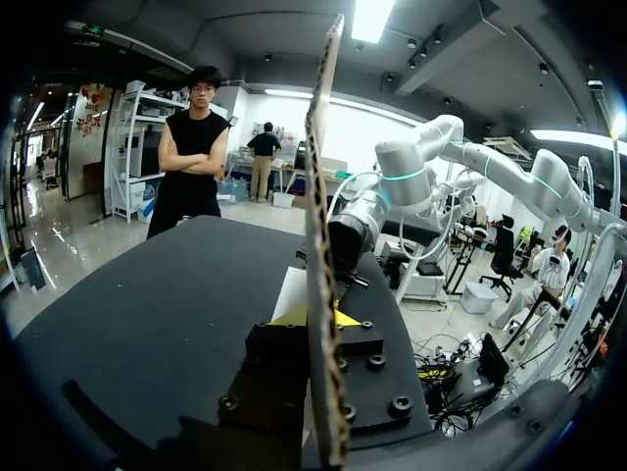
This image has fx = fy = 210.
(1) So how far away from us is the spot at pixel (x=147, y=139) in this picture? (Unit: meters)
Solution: 2.02
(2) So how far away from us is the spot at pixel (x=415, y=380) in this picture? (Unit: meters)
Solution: 0.23
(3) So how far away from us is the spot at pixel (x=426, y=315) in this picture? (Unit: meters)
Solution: 1.55
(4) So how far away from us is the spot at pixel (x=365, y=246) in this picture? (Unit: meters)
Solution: 0.37
